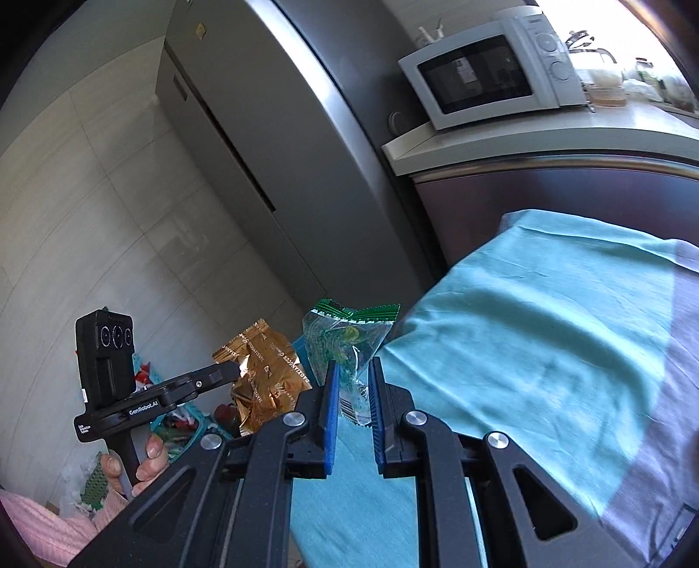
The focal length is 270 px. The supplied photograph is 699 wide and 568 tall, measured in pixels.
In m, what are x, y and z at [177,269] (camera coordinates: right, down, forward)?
(-0.831, -0.157, 1.073)

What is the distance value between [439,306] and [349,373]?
17.0 cm

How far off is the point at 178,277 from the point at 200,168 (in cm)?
54.7

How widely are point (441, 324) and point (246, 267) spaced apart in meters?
1.24

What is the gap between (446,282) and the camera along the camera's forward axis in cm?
28.8

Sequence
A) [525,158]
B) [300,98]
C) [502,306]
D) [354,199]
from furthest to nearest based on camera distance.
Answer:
[354,199] → [300,98] → [525,158] → [502,306]

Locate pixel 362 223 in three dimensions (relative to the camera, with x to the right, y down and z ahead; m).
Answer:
(0.029, -0.210, 0.699)

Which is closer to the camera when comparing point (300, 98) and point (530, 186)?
point (530, 186)

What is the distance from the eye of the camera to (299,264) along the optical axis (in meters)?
1.12

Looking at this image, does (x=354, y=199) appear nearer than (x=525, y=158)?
No

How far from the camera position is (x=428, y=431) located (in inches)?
2.67

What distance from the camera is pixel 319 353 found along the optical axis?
0.478 feet

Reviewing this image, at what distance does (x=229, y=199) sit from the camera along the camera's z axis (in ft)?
3.60

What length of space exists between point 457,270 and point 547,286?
0.360 ft

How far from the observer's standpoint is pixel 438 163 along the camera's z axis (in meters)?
0.52

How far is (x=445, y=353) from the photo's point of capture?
0.23 meters

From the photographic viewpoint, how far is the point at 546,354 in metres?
0.17
